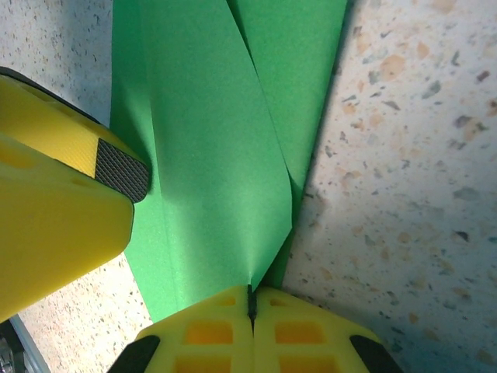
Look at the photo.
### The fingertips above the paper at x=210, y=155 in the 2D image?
Nope.

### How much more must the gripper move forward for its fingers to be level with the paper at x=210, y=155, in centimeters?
The paper at x=210, y=155 is 1.8 cm ahead.

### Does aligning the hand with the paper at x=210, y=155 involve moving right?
Nope

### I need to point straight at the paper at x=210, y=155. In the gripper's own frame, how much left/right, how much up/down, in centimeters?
The gripper should go 1.3 cm to the left and 4.1 cm up.

